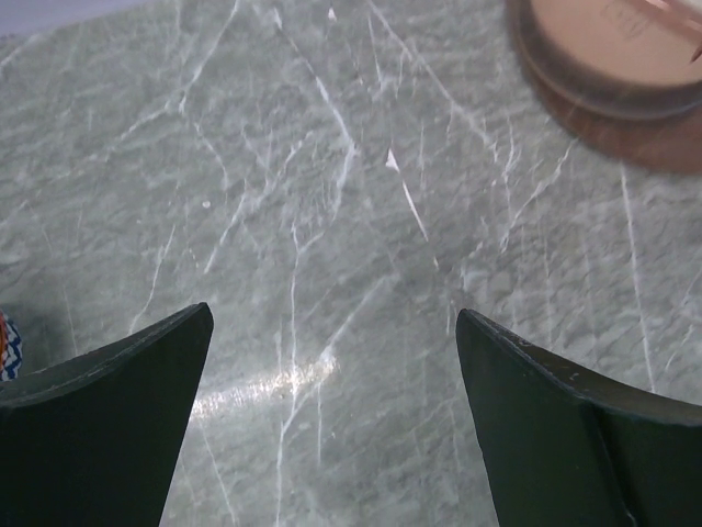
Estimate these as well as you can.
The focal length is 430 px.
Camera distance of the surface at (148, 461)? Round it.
4 in

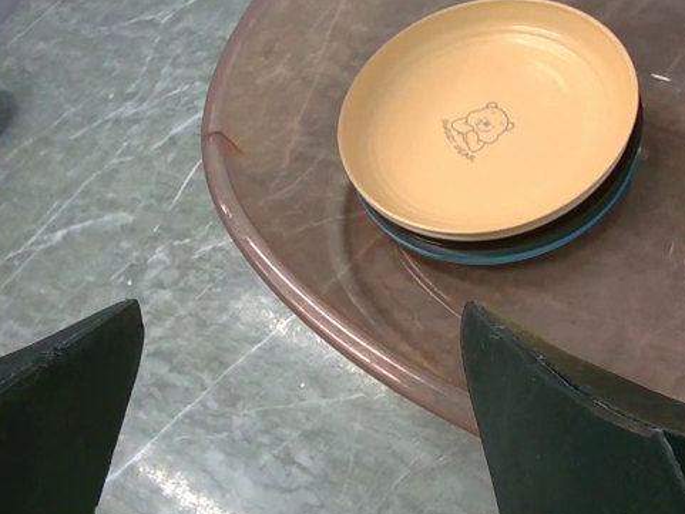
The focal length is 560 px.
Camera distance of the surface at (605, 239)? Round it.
15 in

